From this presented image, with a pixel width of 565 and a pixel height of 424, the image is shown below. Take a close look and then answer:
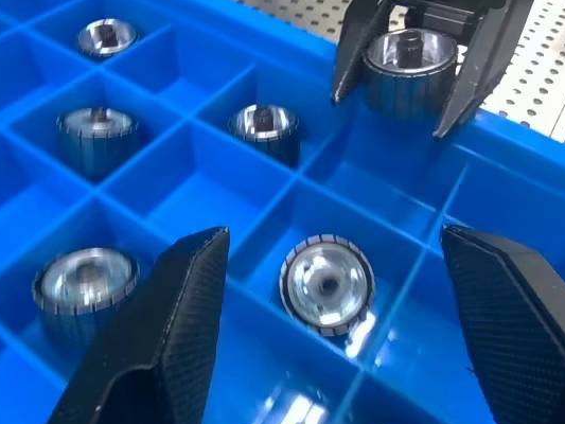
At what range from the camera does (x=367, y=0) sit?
170 millimetres

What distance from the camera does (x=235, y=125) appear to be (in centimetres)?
19.3

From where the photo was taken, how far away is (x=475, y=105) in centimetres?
14.3

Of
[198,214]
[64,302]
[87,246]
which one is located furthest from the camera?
[198,214]

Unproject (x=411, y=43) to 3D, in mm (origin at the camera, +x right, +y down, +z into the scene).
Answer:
(49, -63, 155)

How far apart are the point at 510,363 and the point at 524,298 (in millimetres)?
12

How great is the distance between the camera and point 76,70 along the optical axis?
0.685 feet

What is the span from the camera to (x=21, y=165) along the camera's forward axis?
0.188m

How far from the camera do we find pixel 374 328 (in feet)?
0.552

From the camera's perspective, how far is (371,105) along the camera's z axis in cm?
16.5

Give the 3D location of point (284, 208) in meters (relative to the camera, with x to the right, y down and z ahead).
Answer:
(0.001, -0.001, 0.175)

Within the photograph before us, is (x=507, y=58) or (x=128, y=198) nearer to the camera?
(x=507, y=58)

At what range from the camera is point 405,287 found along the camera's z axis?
0.152m

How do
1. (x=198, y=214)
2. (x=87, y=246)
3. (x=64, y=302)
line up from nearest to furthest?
1. (x=64, y=302)
2. (x=87, y=246)
3. (x=198, y=214)

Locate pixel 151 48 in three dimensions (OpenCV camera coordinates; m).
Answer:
(-0.068, -0.085, 0.216)

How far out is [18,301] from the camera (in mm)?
151

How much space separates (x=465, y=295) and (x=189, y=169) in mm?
148

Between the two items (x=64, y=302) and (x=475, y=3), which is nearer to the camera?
(x=64, y=302)

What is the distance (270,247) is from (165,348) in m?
0.124

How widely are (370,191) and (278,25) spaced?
0.295 ft

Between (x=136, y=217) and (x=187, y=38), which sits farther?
(x=187, y=38)

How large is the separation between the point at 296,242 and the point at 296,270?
3.2cm

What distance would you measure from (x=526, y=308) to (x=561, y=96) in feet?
1.076
